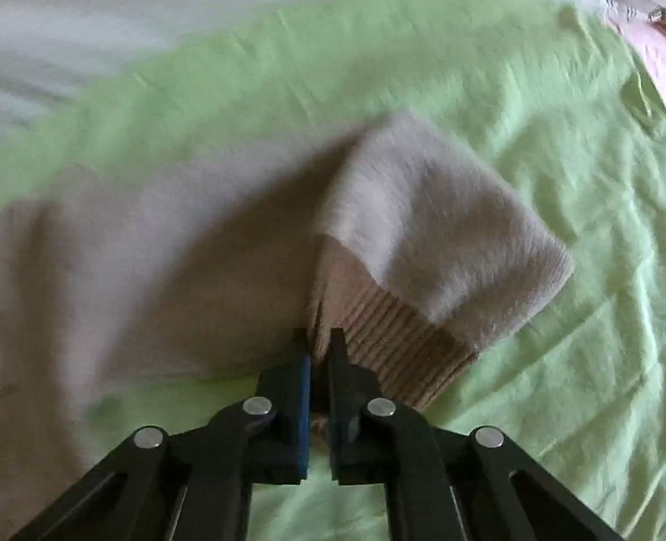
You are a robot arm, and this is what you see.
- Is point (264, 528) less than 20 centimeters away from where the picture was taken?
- yes
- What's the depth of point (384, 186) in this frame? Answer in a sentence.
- Its depth is about 15.3 centimeters.
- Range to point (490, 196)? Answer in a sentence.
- The camera is 14.4 centimeters from point (490, 196).
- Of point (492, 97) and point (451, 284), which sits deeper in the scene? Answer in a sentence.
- Point (492, 97) is further.
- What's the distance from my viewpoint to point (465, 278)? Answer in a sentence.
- The camera is 13.5 centimeters from point (465, 278).
